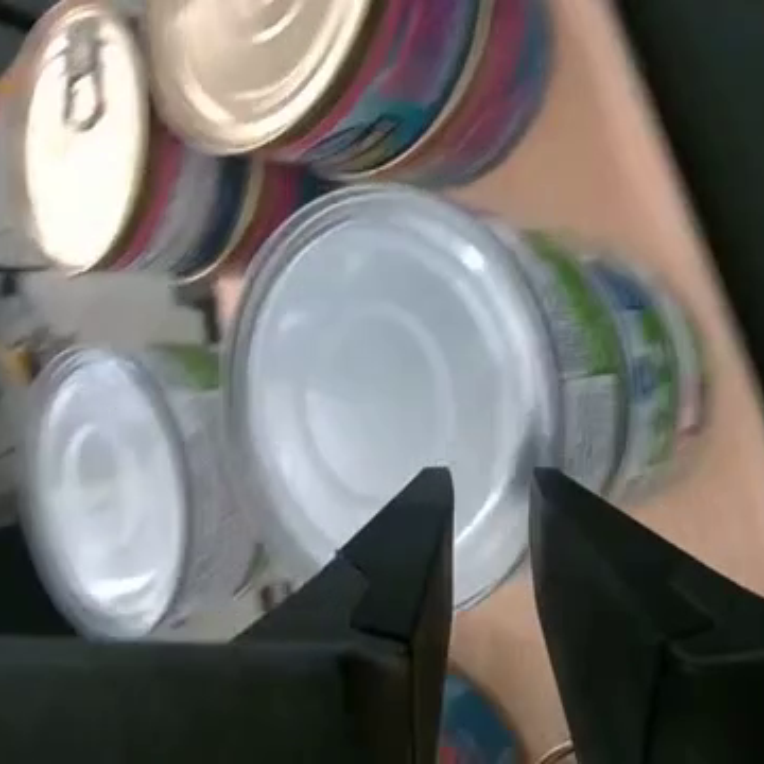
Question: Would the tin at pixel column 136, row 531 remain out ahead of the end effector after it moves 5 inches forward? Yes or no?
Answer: no

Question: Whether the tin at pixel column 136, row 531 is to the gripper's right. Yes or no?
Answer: no

